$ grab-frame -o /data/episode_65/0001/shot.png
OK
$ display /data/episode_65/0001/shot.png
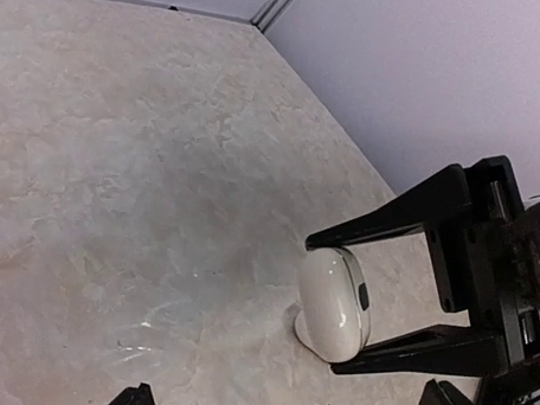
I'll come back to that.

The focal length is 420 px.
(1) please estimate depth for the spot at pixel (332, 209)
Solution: 52.1 cm
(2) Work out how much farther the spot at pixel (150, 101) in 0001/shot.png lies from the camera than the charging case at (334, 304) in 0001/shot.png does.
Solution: 24.5 cm
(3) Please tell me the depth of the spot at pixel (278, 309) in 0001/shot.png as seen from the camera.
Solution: 35.7 cm
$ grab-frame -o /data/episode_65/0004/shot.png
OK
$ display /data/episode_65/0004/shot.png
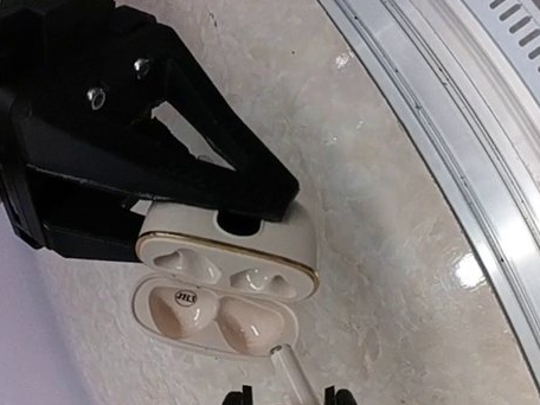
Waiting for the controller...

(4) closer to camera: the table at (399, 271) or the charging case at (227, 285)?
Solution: the charging case
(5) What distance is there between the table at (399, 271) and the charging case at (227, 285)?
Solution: 21.0 cm
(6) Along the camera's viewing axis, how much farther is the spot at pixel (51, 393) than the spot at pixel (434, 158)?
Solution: 38.3 cm
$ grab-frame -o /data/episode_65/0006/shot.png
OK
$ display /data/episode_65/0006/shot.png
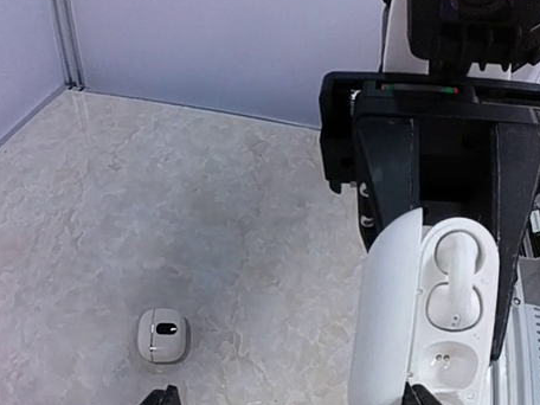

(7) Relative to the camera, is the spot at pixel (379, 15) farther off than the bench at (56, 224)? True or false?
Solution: true
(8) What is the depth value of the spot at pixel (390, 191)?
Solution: 12.6 cm
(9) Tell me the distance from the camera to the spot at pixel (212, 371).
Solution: 36.0 cm
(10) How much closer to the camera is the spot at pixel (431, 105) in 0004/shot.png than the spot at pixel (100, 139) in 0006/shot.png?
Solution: 34.2 cm
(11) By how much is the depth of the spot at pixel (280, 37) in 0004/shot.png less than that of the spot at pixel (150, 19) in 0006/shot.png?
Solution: 32.9 cm
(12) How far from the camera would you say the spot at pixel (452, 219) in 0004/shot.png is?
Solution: 27.1 cm
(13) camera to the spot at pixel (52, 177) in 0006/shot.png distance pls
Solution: 54.4 cm
